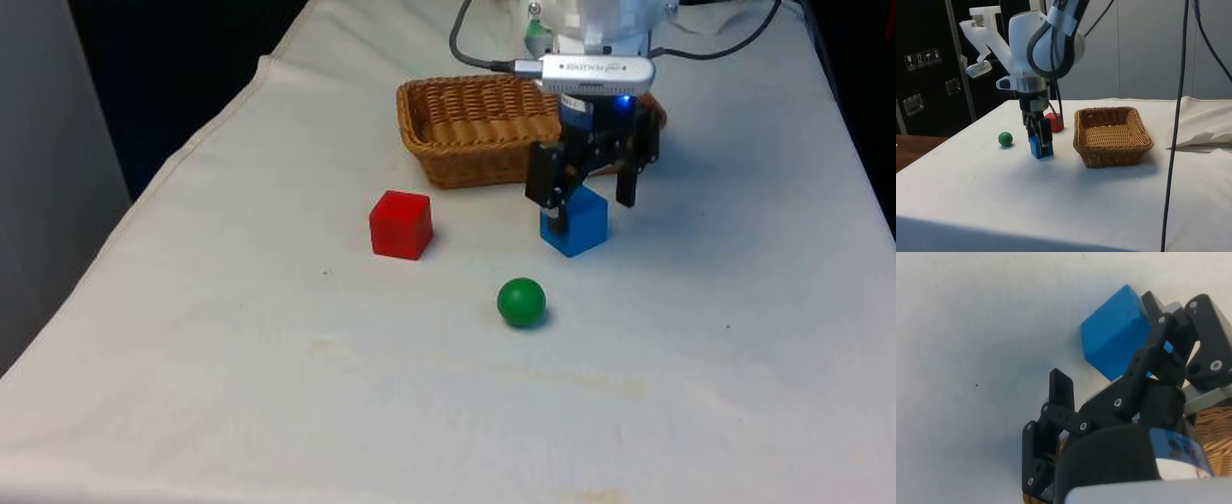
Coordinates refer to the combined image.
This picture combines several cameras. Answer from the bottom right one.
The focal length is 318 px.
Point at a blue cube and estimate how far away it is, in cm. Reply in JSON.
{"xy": [1114, 330], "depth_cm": 21.9}
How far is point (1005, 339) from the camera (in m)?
0.276
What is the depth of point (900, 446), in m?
0.364
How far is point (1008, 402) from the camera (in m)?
0.323
